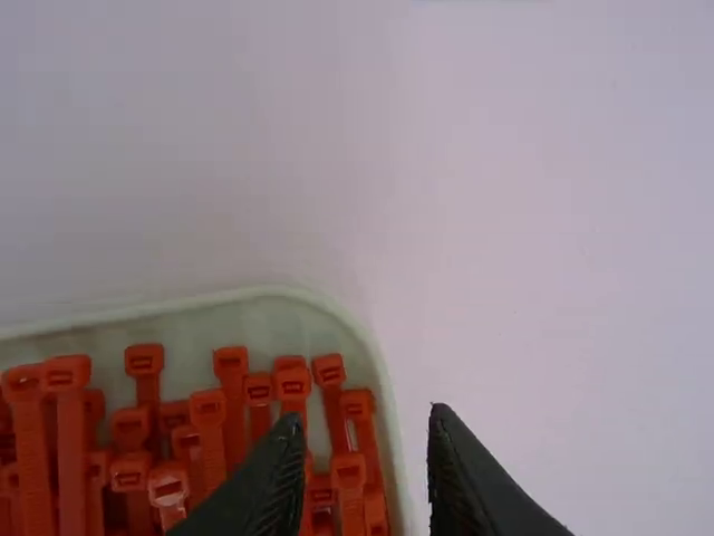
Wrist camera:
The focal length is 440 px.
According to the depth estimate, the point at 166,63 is 13.5 cm from the camera.
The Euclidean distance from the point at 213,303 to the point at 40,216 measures 5.5 cm.
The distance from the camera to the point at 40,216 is 12.3 cm.
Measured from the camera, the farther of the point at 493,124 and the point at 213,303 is the point at 493,124.
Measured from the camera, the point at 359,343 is 13.4 cm away.
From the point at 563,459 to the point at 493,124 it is 12.2 cm.
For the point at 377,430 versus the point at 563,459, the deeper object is the point at 563,459.
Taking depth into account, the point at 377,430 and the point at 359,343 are 2.7 cm apart.
